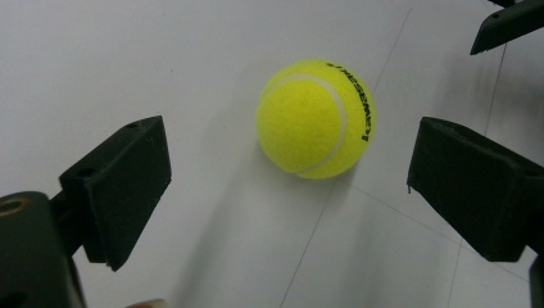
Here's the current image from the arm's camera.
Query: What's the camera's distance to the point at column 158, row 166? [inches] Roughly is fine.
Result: approximately 4 in
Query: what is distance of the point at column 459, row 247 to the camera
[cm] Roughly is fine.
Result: approximately 18 cm
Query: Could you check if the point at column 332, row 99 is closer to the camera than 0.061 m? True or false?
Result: false
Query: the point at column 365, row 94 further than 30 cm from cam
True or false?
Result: false
